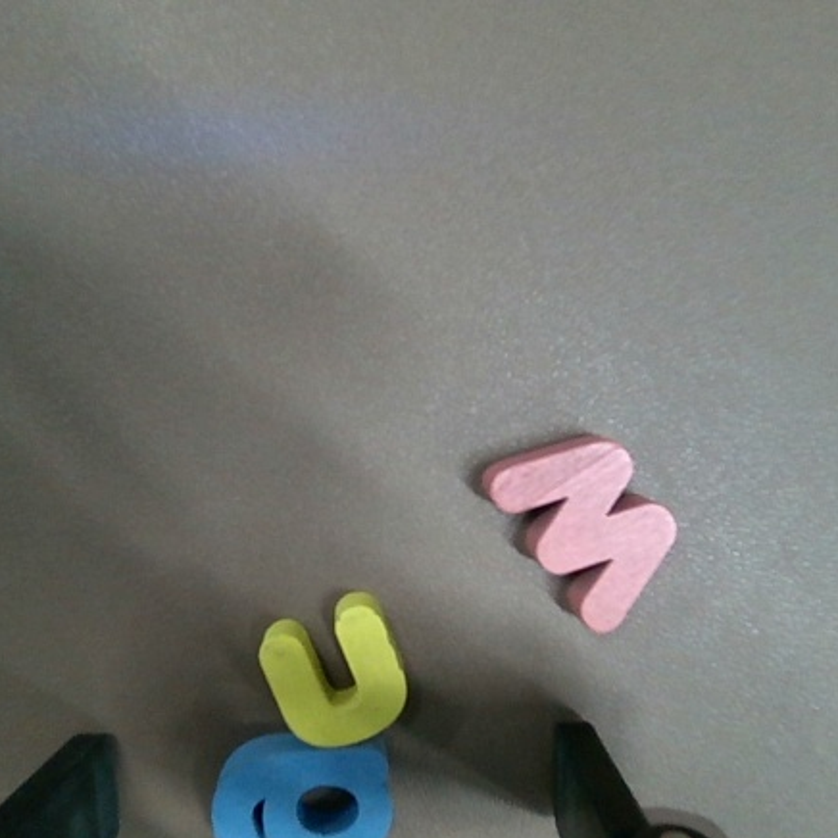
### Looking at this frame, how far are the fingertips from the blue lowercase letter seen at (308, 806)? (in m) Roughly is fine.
0.02 m.

